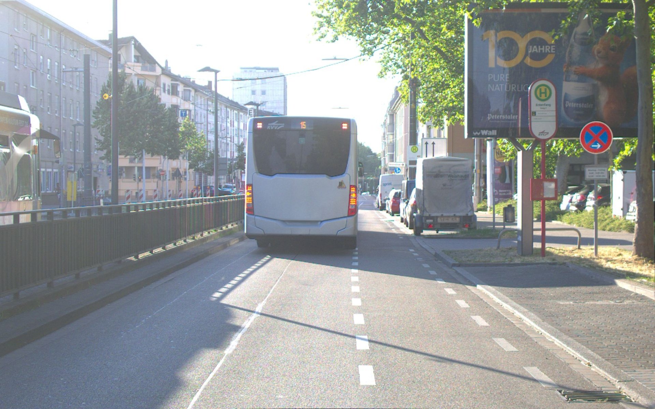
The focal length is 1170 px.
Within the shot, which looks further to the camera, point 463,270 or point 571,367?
point 463,270

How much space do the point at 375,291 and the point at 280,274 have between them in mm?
3238

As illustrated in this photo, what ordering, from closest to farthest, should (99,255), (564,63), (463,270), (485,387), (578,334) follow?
(485,387) → (578,334) → (99,255) → (463,270) → (564,63)

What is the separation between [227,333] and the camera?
39.5 feet

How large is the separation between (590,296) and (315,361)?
7.04 meters

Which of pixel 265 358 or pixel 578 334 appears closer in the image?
pixel 265 358

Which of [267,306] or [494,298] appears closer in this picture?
[267,306]

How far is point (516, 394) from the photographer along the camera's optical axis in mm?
8746

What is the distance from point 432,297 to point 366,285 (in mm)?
2045

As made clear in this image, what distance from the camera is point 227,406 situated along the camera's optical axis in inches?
319

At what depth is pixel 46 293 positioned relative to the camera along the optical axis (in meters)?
13.5

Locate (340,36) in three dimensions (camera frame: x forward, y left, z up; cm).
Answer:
(5774, -76, 806)

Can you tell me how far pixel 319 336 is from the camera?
39.5 ft

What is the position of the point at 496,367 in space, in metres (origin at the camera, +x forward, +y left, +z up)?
(10.04, -1.47, -1.43)

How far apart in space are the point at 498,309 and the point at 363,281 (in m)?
4.72

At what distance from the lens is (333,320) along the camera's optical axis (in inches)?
529

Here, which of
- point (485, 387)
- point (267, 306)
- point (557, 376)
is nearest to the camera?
point (485, 387)

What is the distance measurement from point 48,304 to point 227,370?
12.9ft

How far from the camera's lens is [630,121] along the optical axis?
24.5 meters

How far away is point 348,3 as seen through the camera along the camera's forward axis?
54825 mm

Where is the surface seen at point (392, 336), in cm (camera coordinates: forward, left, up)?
(1205, -69, -139)

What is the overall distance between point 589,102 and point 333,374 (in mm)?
16366

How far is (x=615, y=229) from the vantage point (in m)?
38.8
